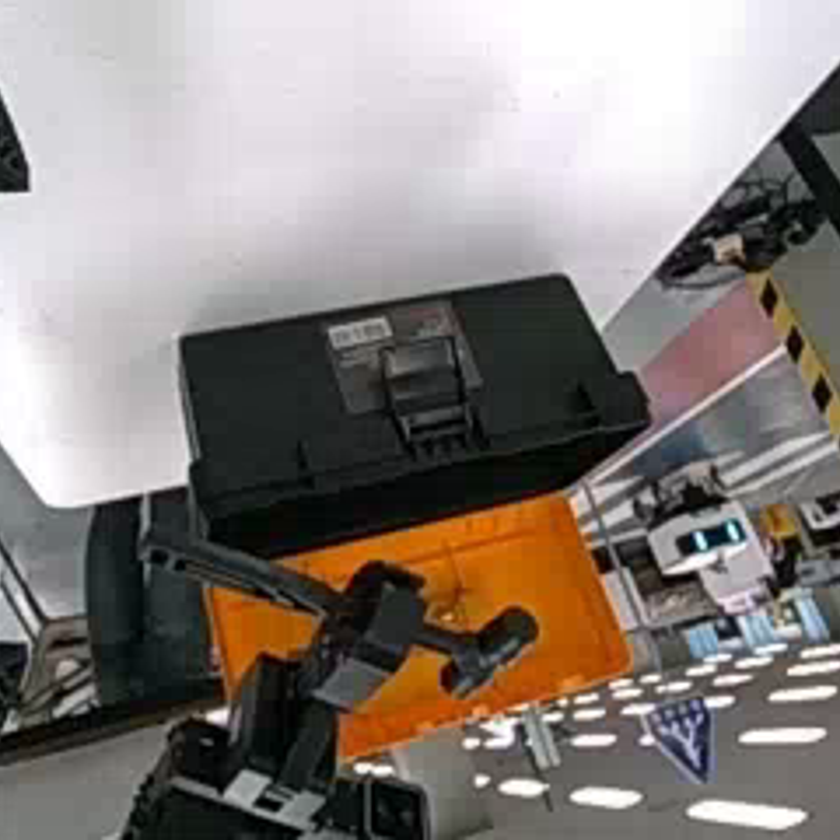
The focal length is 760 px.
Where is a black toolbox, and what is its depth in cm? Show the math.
Location: (411, 411)
Endpoints: (192, 453), (634, 378)
Apparent size = √((634 - 192)² + (453 - 378)²) = 448 px
Physical size ≈ 34.0 cm
Depth = focal length × physical size / apparent size = 760 × 34.0 / 448 = 57.7 cm
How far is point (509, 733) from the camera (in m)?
7.446
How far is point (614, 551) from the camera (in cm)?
669.1
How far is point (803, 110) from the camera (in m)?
1.831
